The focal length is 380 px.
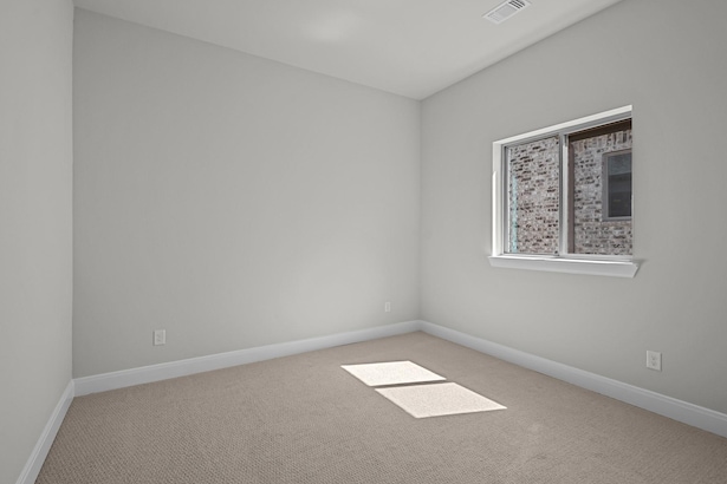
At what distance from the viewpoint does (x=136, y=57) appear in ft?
9.49

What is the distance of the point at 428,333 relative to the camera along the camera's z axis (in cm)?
436

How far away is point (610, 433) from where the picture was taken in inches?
84.8

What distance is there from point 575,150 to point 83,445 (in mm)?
3921

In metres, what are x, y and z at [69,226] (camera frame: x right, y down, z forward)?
(-2.01, -0.11, 2.58)

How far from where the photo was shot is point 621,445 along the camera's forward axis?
2032 millimetres

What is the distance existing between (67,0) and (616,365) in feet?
14.8

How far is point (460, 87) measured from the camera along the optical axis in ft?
12.9

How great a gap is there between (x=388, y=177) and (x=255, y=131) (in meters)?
1.55

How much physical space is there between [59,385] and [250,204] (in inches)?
71.9

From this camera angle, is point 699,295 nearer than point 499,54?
Yes

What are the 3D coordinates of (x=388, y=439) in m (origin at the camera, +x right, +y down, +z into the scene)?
(0.14, 1.12, 2.11)

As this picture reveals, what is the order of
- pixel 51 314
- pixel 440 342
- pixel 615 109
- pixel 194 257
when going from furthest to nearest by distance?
pixel 440 342 → pixel 194 257 → pixel 615 109 → pixel 51 314

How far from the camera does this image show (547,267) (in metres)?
3.08

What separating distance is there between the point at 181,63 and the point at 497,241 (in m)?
3.19

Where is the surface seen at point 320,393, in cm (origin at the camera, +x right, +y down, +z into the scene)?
(-31, 111, 274)

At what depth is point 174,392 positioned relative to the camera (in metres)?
2.74

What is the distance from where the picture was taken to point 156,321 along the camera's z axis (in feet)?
9.79

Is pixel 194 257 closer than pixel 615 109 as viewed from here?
No

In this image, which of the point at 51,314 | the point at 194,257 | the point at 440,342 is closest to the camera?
the point at 51,314

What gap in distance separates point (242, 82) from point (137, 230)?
1.56 m

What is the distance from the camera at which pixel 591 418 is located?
2.34 meters

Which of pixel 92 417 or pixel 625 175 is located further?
pixel 625 175
